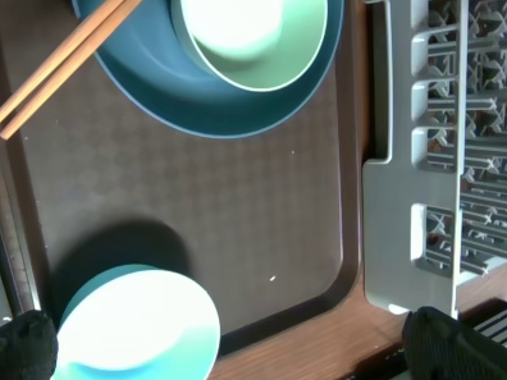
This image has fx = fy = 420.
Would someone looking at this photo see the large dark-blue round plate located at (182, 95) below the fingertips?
Nope.
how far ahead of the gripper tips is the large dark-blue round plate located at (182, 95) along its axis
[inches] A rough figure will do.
About 10 in.
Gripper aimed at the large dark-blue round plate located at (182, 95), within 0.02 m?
Nope.
